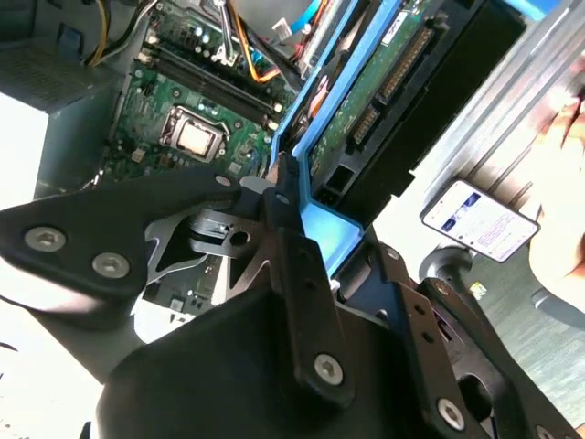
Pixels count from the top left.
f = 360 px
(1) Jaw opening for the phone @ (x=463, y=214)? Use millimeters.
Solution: 76 millimeters
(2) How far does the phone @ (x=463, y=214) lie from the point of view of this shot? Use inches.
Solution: 19.2 inches
